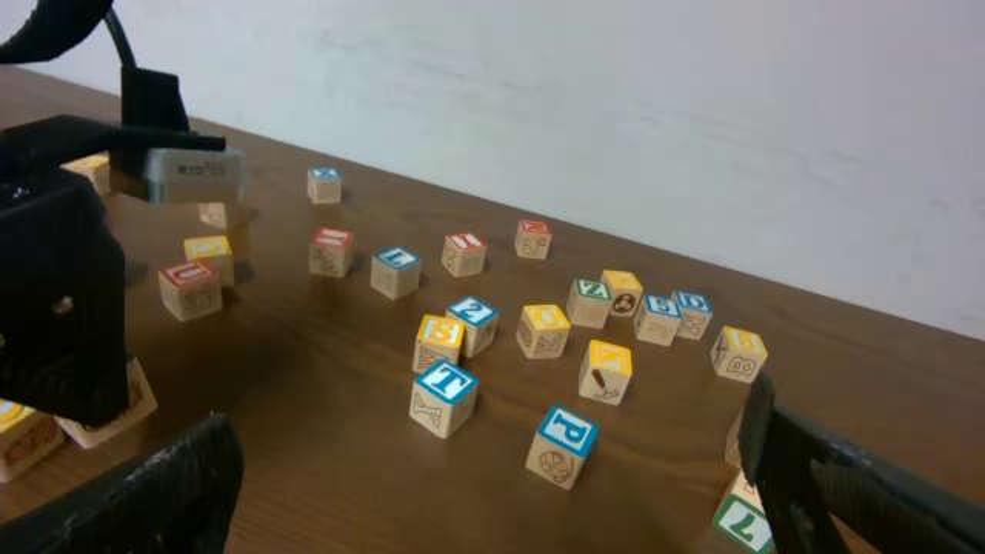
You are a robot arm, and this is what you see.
### With fingers that open to 0.073 m, is the pale block seen at <542, 328> too wide for the gripper to close around it? Yes or no?
no

### What 3D move in camera directions (left/right, up/down, forward/back) takes the cube seen at <470, 310> to the position of the pale block seen at <542, 328>? Give it in m.
0.054 m to the right, then 0.014 m down, then 0.002 m forward

